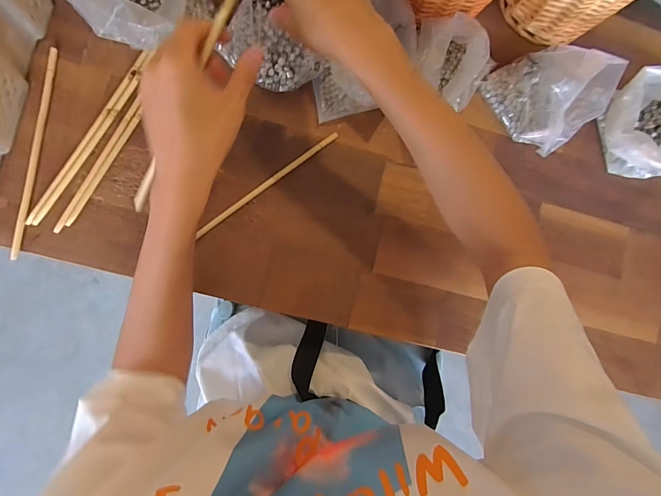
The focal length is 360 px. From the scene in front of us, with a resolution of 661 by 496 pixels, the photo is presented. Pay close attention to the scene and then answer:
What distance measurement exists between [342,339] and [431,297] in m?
0.18

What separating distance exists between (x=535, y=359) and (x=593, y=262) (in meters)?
0.34

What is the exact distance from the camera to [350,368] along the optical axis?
0.49m

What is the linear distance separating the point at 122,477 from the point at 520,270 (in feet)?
1.17

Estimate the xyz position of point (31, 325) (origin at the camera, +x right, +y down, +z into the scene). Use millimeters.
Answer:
(-932, 242, 1126)

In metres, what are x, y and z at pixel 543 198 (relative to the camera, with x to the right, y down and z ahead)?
(0.301, -0.070, 0.511)

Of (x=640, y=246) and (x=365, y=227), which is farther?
(x=640, y=246)

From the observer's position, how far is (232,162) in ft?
1.43

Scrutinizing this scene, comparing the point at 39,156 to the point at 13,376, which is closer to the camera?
the point at 39,156

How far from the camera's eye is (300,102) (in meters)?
0.46

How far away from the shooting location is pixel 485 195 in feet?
1.06

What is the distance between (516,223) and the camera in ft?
1.08

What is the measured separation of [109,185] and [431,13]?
0.45 m

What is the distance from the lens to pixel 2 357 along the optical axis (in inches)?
43.34

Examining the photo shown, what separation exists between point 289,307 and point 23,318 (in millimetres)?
1137

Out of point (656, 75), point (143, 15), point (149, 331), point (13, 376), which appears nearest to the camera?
point (149, 331)

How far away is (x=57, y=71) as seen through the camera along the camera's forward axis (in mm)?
424

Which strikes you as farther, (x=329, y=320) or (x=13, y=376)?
(x=13, y=376)

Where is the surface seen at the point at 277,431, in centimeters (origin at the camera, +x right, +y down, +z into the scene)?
(-5.0, 17.3, 34.1)

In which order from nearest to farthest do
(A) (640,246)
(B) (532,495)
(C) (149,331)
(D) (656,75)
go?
(B) (532,495) → (C) (149,331) → (D) (656,75) → (A) (640,246)

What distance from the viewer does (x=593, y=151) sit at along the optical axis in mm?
522

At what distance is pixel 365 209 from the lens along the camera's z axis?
0.47 metres

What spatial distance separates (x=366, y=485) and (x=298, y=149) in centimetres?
36.0
